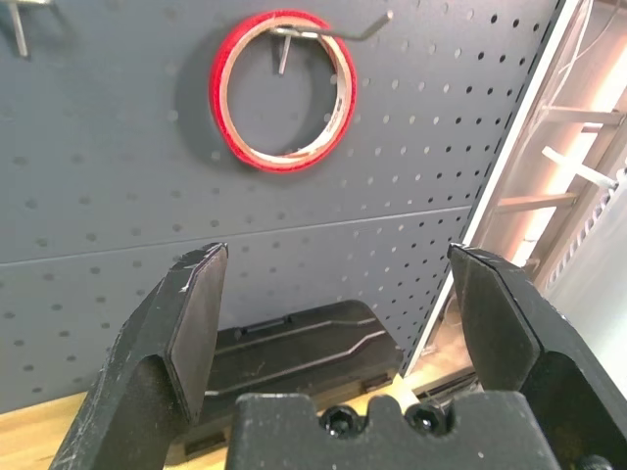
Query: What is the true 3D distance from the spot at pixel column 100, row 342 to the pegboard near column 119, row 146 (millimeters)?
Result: 140 mm
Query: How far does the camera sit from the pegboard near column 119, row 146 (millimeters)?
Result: 206 mm
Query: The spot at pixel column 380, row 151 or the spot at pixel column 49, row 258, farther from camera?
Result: The spot at pixel column 380, row 151
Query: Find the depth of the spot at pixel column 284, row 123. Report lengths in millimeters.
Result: 243 mm
